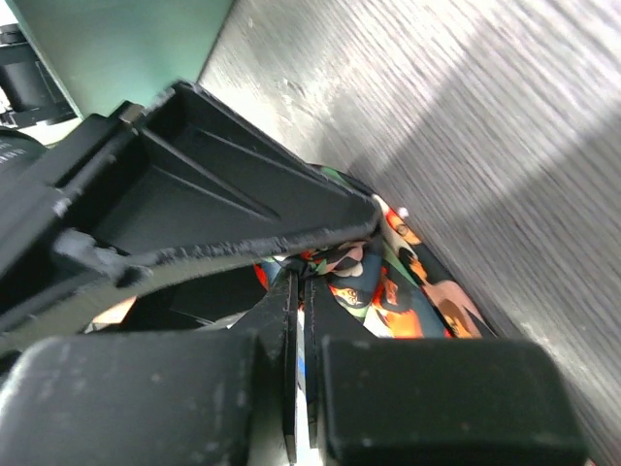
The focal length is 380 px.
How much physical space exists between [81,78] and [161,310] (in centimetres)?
11.0

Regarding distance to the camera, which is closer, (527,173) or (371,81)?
(527,173)

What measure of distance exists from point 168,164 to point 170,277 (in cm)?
3.8

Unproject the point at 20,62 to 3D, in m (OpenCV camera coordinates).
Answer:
(-0.263, -0.153, 0.340)

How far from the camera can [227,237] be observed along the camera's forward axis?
116 mm

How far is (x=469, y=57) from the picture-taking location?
0.274ft

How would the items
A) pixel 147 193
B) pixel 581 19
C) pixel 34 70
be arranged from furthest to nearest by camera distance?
pixel 34 70
pixel 147 193
pixel 581 19

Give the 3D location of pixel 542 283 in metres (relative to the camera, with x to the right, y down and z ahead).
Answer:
(0.055, 0.012, 0.089)

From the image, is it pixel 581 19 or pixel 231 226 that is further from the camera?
pixel 231 226

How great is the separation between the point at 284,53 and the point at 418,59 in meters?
0.08

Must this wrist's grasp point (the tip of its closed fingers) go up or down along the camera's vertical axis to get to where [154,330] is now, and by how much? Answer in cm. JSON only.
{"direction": "down", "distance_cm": 2.1}

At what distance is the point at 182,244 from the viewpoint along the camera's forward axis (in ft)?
0.37

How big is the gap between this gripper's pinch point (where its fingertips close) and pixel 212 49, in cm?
15.9

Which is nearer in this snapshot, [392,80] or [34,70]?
[392,80]

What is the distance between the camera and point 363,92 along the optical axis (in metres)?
0.12

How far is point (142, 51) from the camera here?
178 millimetres

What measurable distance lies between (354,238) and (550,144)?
0.215 ft

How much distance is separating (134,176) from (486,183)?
103mm

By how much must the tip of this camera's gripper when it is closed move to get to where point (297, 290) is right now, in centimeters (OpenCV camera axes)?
(-0.2, 0.2, -2.0)

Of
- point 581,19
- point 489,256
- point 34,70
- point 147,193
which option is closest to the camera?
point 581,19

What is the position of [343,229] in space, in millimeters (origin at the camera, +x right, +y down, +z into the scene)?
(10, -1, 124)

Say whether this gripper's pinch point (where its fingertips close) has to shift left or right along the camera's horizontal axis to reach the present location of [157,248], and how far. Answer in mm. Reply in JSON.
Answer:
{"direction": "left", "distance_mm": 43}

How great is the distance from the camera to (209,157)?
0.430ft

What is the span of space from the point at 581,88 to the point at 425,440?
0.224ft

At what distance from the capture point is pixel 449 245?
4.43 inches

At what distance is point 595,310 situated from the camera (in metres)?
0.08

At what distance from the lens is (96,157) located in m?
0.11
